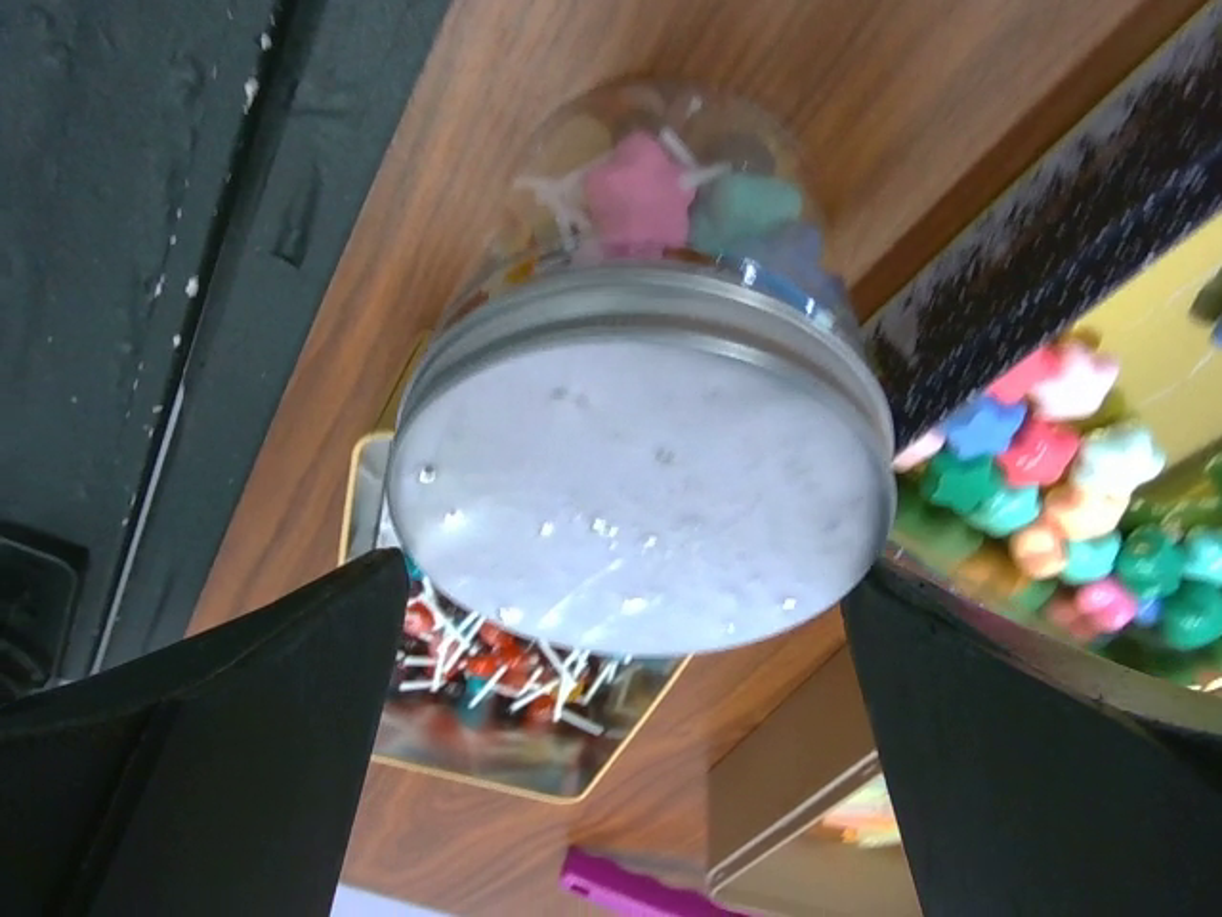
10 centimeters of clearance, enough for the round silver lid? Yes.
